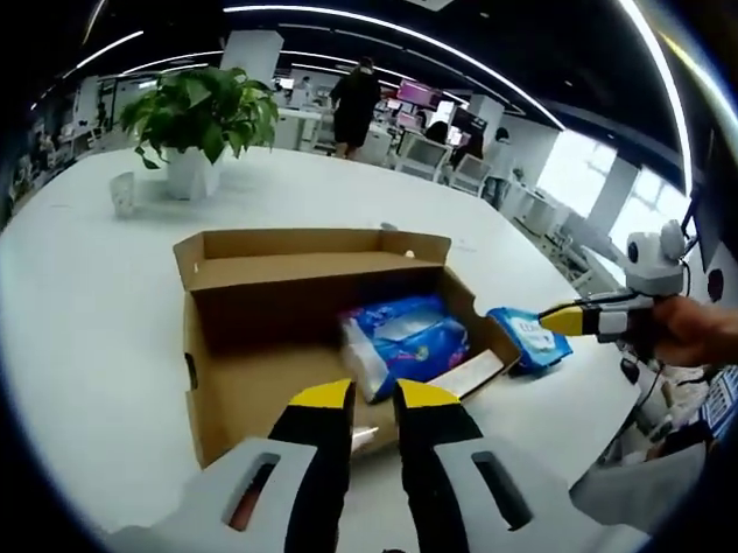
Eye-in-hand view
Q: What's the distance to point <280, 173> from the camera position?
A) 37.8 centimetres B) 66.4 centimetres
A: B)
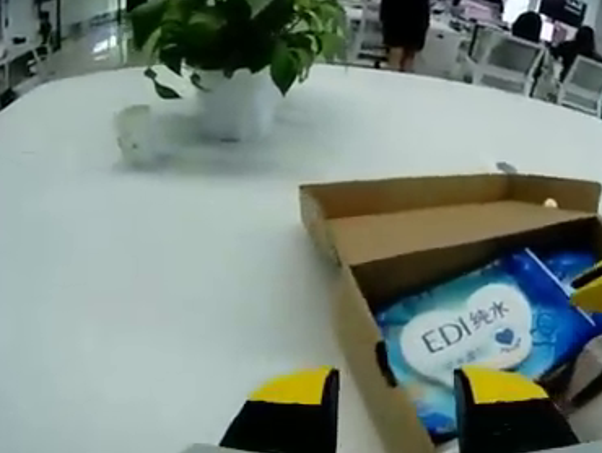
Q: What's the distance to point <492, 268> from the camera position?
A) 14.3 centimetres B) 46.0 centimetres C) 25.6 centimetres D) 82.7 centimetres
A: C)
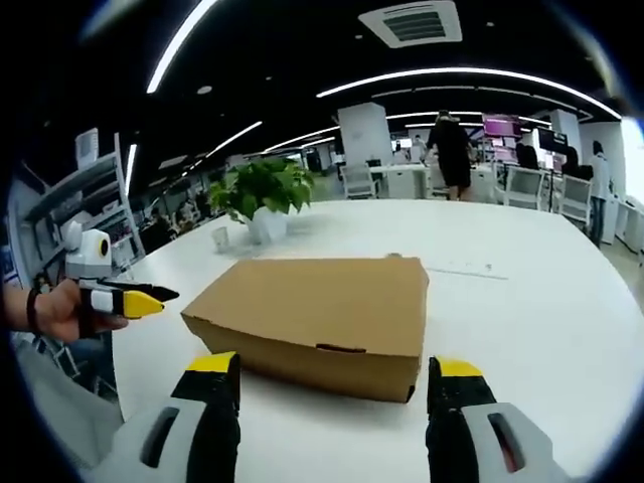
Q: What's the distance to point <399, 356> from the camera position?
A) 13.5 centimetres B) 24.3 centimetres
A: A)
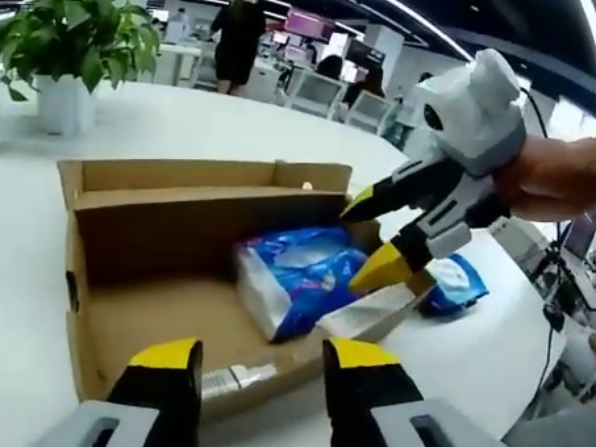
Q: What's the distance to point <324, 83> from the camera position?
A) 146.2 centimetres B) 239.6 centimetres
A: B)
